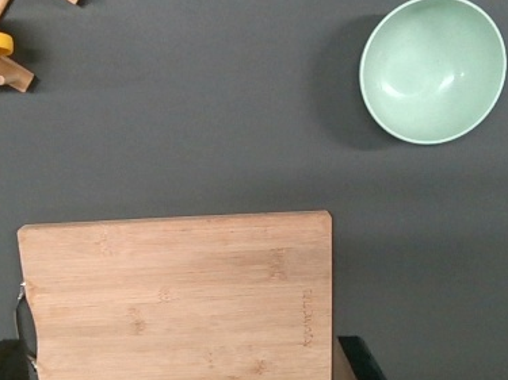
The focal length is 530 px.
For the log: distance between the bowl @ column 434, row 62 and the cutting board @ column 175, row 317?
1: 638mm
2: 378mm
3: 224mm
4: 1076mm
Answer: 2
I'm about to grab the bowl @ column 434, row 62. How wide is it?
1: 282mm
2: 132mm
Answer: 2
What's the camera's distance to the cutting board?
1: 575mm
2: 2372mm
3: 1168mm
4: 4817mm
Answer: 1
